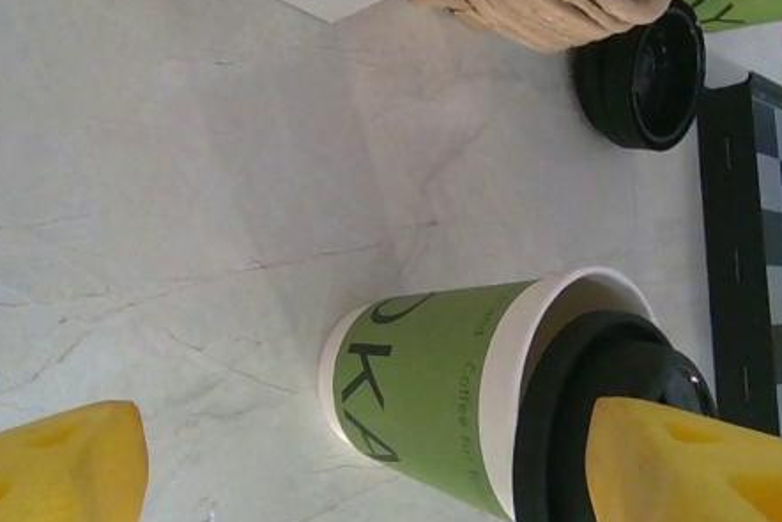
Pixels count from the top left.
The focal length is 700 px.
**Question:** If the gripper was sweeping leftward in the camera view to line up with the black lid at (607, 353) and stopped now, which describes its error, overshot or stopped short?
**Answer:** overshot

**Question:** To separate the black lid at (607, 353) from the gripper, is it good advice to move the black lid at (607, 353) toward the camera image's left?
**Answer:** no

